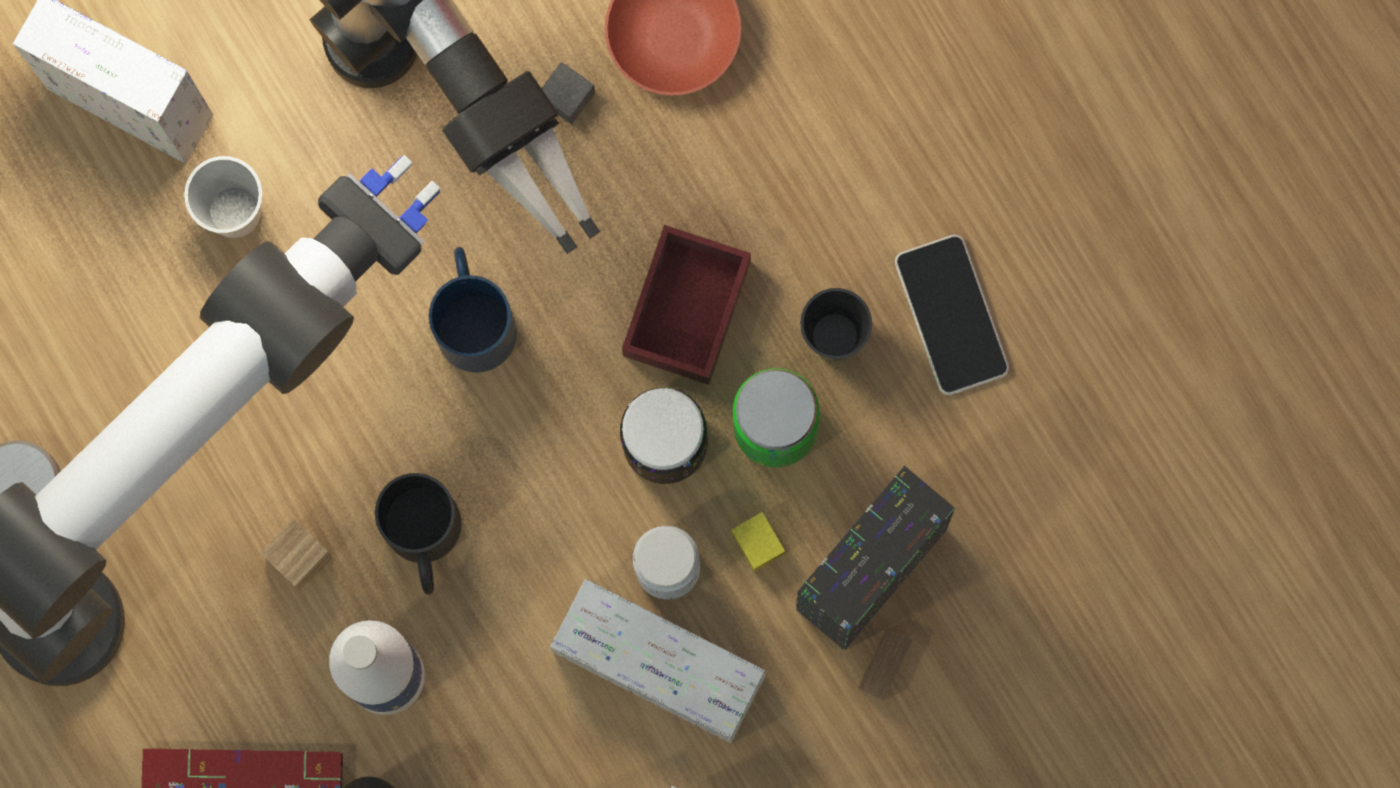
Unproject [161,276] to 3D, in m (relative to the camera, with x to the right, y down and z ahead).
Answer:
(-0.530, -0.116, 4.625)

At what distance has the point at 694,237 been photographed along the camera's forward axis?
14.992ft

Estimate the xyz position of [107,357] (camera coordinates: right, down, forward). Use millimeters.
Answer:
(-582, -36, 4615)

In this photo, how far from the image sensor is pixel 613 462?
459.4 centimetres

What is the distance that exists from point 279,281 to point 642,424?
416 mm

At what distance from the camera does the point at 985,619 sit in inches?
179.89

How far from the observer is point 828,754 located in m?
4.55

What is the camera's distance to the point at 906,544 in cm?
437.9

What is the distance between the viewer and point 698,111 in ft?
15.22

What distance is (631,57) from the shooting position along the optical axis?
4.63 m

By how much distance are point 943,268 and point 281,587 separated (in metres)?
0.72

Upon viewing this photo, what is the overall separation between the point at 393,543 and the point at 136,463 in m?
0.35

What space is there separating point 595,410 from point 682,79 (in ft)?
1.11

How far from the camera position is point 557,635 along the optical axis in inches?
177.15
